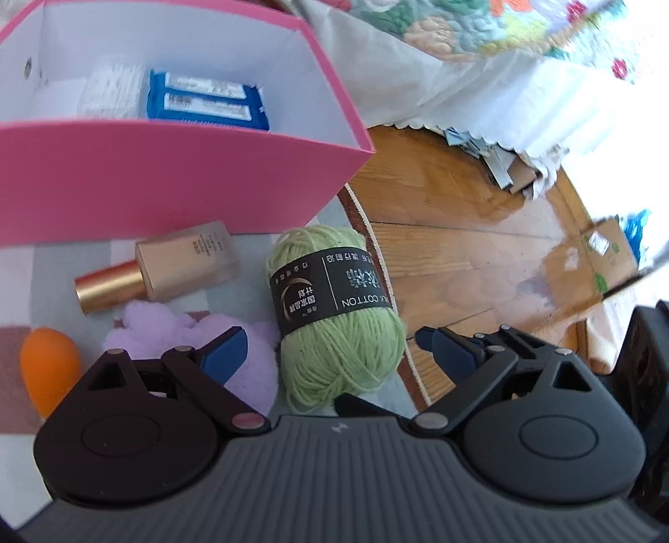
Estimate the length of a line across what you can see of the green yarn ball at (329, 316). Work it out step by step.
Actual size ≈ 7.6 cm
Edge pixels: (277, 323), (393, 308)
Size in the image = √((393 − 277)² + (323 − 308)²) = 117 px
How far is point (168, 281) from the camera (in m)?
0.169
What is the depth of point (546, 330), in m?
0.537
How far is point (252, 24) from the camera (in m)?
0.246
